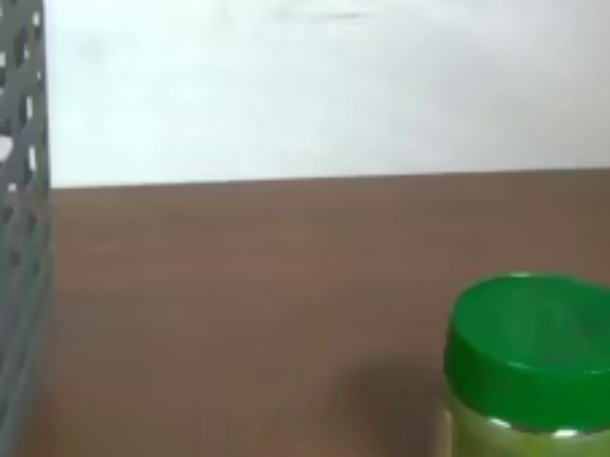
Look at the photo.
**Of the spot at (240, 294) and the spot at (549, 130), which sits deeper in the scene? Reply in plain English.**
I think the spot at (549, 130).

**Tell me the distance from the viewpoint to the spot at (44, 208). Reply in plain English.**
Roughly 365 mm.

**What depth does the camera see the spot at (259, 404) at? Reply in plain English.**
I'd say 392 mm.

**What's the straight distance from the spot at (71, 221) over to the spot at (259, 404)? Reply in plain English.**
~228 mm

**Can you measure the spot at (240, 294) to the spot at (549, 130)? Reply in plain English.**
Best guess: 274 mm.

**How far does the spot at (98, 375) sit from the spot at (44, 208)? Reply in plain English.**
Straight line: 91 mm.

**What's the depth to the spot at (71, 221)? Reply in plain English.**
I'd estimate 558 mm.

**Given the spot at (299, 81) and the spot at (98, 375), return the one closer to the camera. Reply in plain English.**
The spot at (98, 375), it seems.

